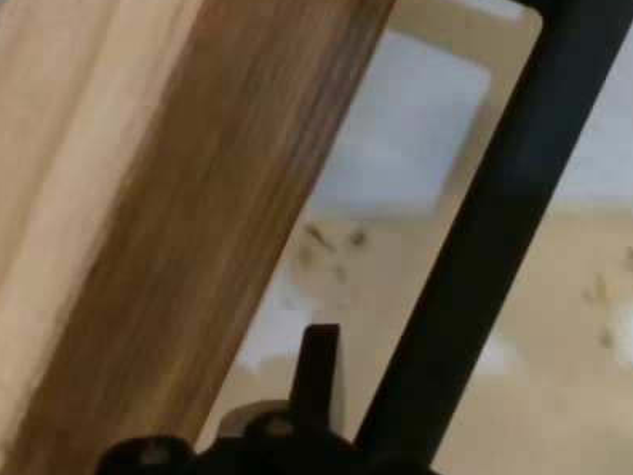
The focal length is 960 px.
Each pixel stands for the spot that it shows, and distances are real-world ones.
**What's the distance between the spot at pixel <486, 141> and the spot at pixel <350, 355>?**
The direct distance between the spot at pixel <486, 141> and the spot at pixel <350, 355> works out to 2.6 inches.

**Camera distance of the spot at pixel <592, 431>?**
The estimated depth of the spot at pixel <592, 431> from the camera is 9.4 inches.

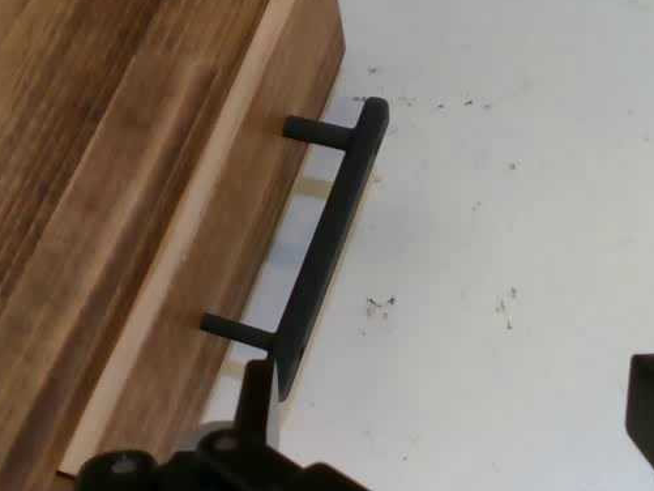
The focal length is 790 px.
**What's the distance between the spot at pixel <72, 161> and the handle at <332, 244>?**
The direct distance between the spot at pixel <72, 161> and the handle at <332, 244> works out to 5.4 inches.

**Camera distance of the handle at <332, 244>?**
The estimated depth of the handle at <332, 244> from the camera is 16.2 inches.

